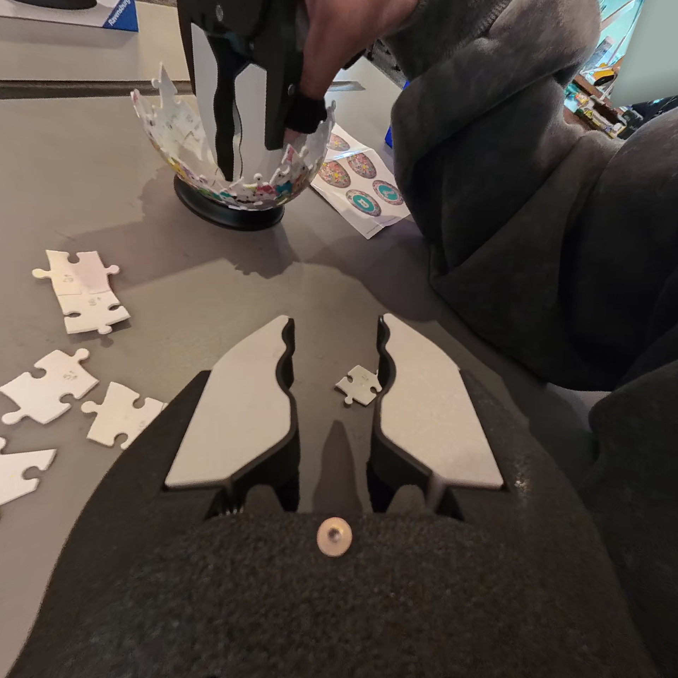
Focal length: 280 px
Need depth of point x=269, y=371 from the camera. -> 3.6 inches
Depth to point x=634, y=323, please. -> 8.4 inches
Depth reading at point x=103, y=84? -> 10.1 inches
